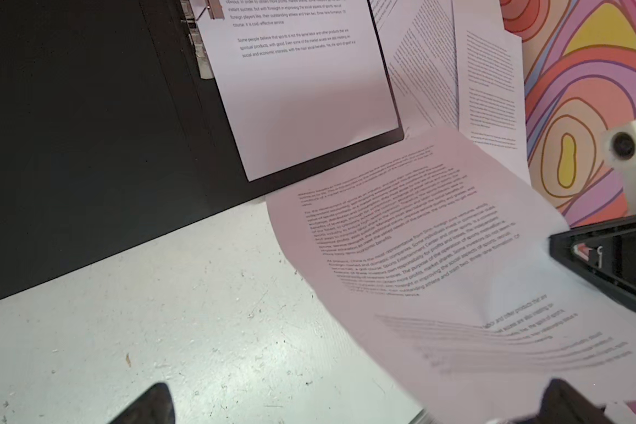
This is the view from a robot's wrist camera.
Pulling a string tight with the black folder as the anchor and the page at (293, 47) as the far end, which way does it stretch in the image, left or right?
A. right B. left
A
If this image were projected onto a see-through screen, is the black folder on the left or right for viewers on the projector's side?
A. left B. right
A
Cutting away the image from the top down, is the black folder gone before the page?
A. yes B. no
B
